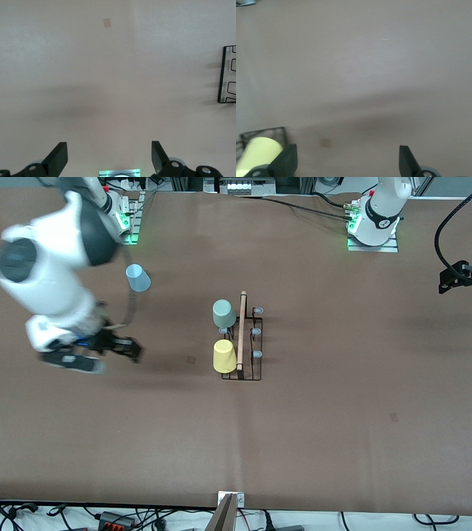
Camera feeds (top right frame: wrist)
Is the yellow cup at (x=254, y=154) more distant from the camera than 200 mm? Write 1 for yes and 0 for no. 1
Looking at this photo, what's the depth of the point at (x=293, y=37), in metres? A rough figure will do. Around 0.48 m
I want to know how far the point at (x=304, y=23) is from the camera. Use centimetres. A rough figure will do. Around 47 cm
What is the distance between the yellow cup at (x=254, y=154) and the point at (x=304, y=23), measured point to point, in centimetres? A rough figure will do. Around 34 cm
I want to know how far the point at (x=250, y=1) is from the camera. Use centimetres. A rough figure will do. Around 48 cm
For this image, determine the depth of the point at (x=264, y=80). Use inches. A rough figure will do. Around 20 in
